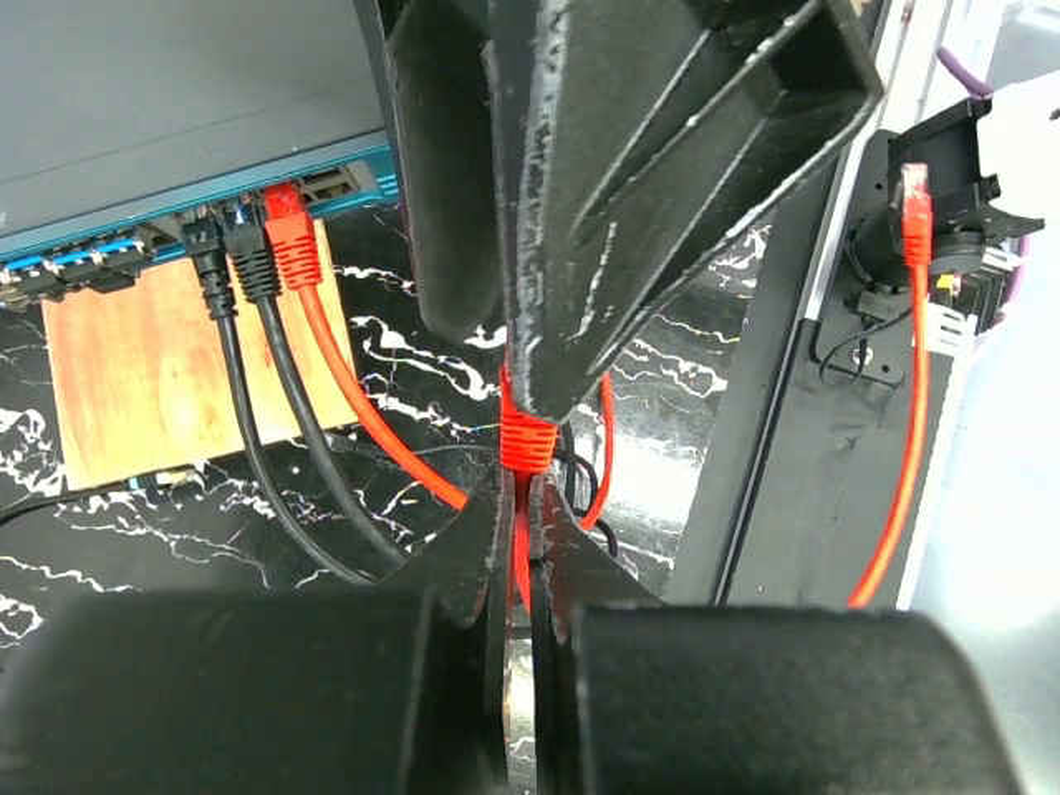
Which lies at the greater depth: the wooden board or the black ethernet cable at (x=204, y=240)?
the wooden board
